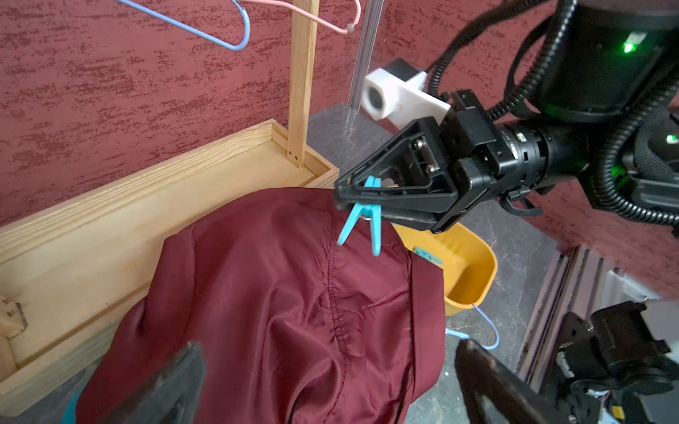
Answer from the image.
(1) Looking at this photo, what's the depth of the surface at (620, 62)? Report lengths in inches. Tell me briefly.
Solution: About 6.0 inches.
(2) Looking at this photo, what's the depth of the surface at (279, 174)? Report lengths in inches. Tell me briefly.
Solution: About 23.6 inches.
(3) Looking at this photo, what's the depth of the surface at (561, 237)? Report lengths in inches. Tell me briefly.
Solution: About 25.9 inches.
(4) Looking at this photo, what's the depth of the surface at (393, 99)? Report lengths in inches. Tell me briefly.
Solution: About 9.0 inches.
